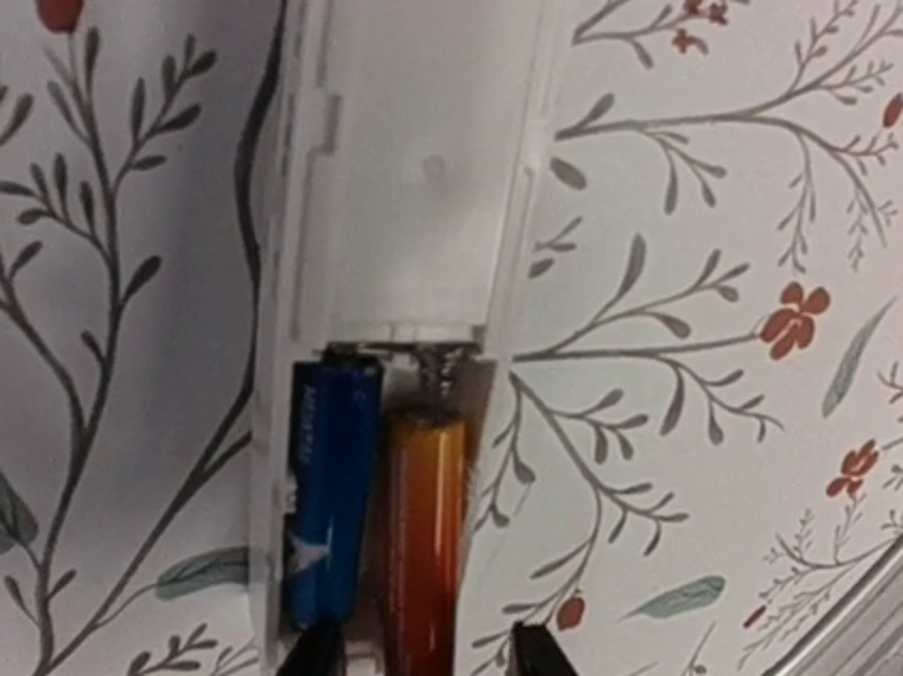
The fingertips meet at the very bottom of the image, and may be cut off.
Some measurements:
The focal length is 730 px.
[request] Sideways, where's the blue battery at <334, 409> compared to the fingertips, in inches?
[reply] Estimate: 0.4 inches left.
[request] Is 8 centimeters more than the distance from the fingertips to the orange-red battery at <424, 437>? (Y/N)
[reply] Y
